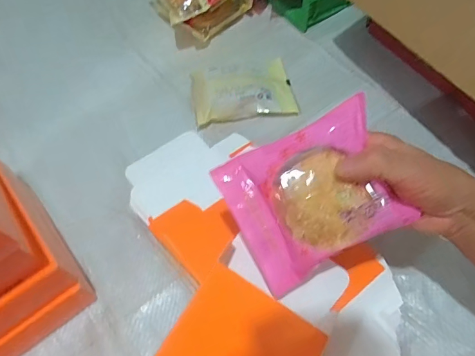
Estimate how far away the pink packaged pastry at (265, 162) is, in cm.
27.6
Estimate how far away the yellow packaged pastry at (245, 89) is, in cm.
48.5
